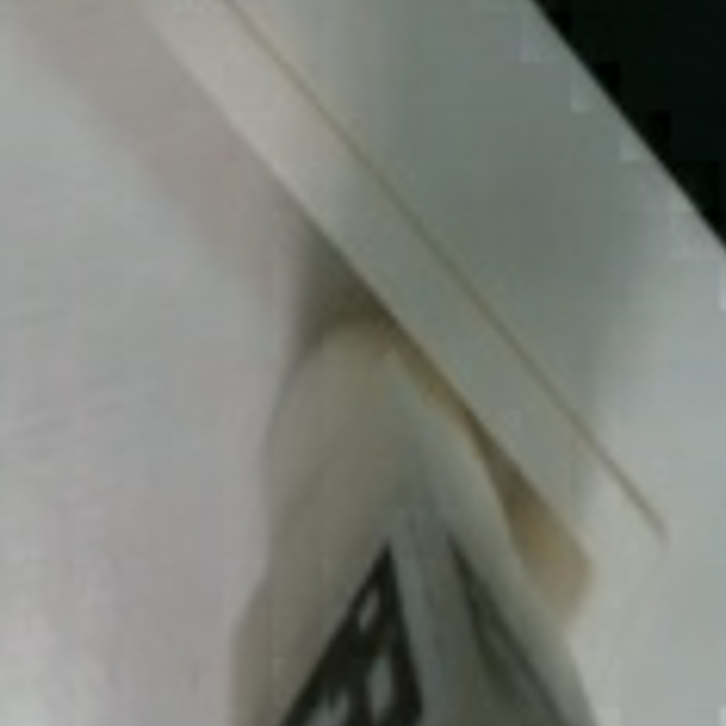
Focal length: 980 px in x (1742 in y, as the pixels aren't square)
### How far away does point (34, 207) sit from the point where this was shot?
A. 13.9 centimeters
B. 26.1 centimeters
A.

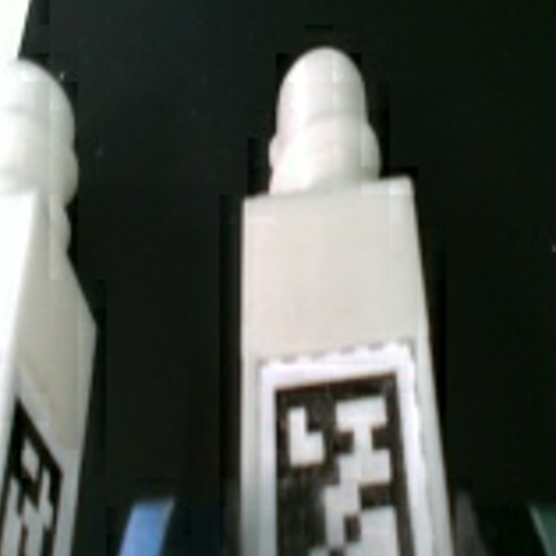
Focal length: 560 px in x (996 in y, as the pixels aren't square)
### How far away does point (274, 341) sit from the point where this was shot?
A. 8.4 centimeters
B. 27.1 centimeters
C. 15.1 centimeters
A.

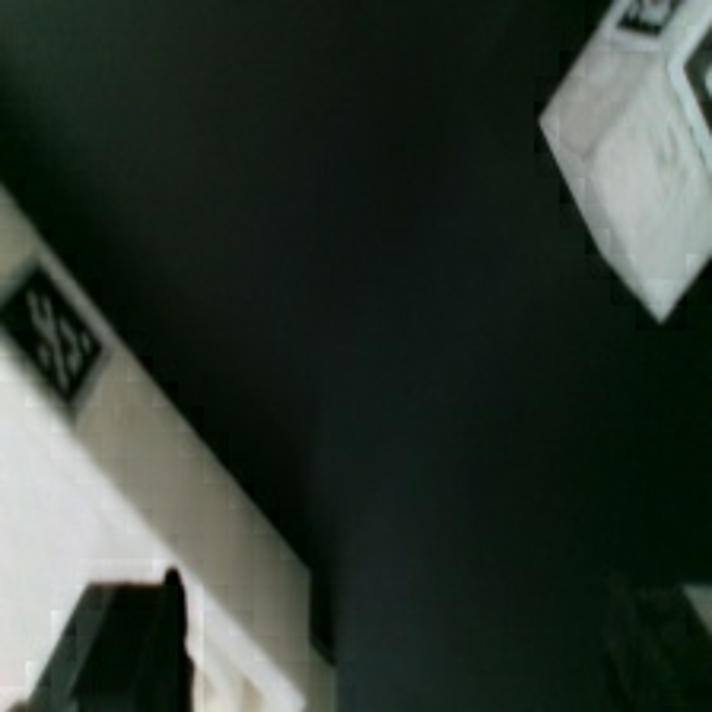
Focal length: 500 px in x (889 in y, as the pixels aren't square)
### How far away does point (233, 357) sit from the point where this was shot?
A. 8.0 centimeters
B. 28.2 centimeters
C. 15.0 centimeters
C.

